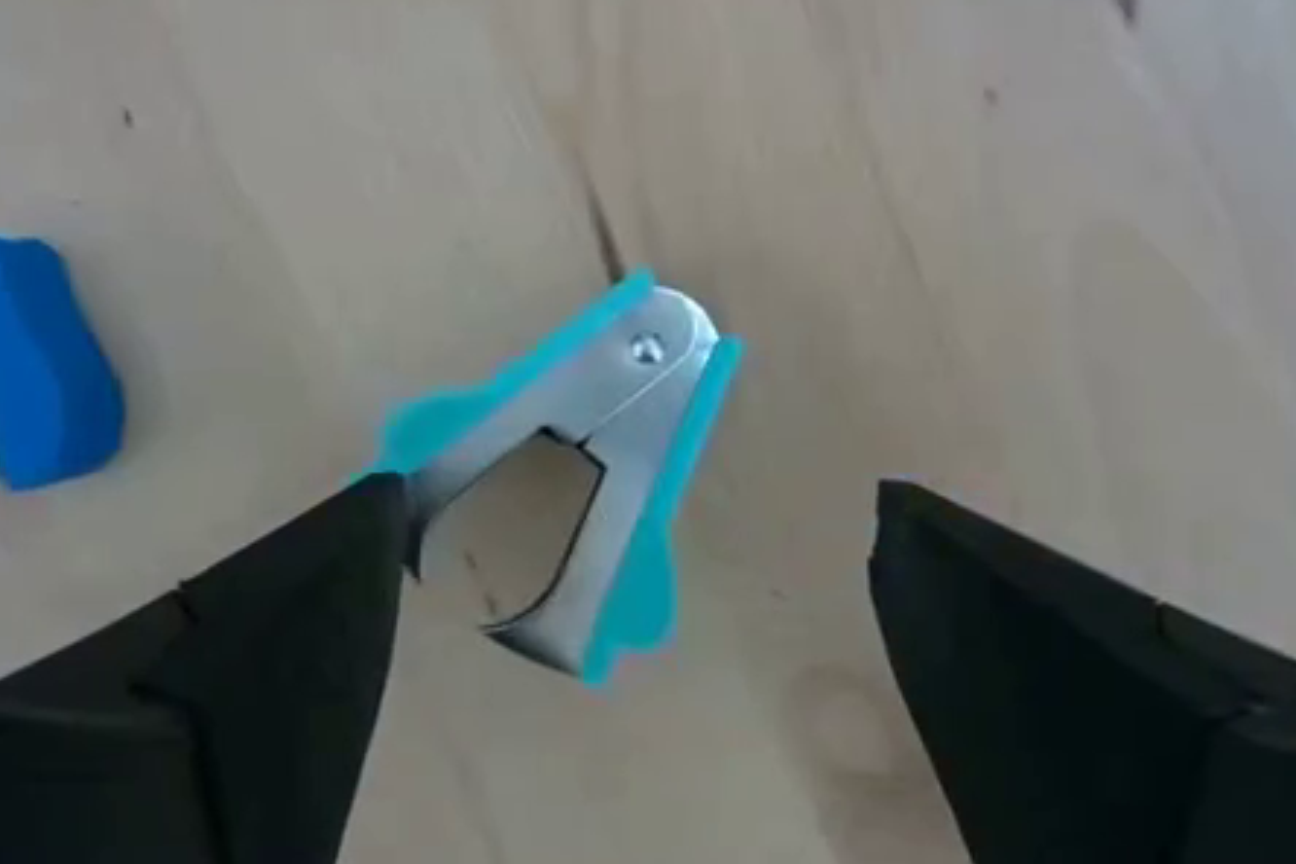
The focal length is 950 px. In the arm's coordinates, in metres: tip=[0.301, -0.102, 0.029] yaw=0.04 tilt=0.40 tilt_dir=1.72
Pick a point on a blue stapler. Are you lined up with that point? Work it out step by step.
Blue stapler: pixel (7, 378)
Going straight down, the gripper lands at: (627, 499)
Gap right in the image: about -0.089 m
Gap up in the image: about 0.018 m
Image right, in the arm's axes = (cos(yaw), sin(yaw)) = (cos(0.04), sin(0.04)) = (0.999, 0.040)
Image up, in the arm's axes = (-sin(yaw), cos(yaw)) = (-0.040, 0.999)
Move = gap right * image right + gap up * image up = -0.089 * (0.999, 0.040) + 0.018 * (-0.040, 0.999) = (-0.090, 0.014) m
New position = tip + move = (0.301, -0.102) + (-0.090, 0.014) = (0.211, -0.088) m
Distance to move = sqrt((-0.090)^2 + 0.014^2) = 0.091 m
Lined up (within 0.02 m)? 0.091 >= 0.02, so no
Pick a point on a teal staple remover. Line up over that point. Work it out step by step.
Teal staple remover: pixel (611, 389)
Going straight down, the gripper lands at: (627, 499)
Gap right in the image: about -0.002 m
Gap up in the image: about 0.015 m
Image right, in the arm's axes = (cos(yaw), sin(yaw)) = (cos(0.04), sin(0.04)) = (0.999, 0.040)
Image up, in the arm's axes = (-sin(yaw), cos(yaw)) = (-0.040, 0.999)
Move = gap right * image right + gap up * image up = -0.002 * (0.999, 0.040) + 0.015 * (-0.040, 0.999) = (-0.003, 0.015) m
New position = tip + move = (0.301, -0.102) + (-0.003, 0.015) = (0.298, -0.087) m
Distance to move = sqrt((-0.003)^2 + 0.015^2) = 0.015 m
Lined up before moving (within 0.02 m)? 0.015 < 0.02, so yes
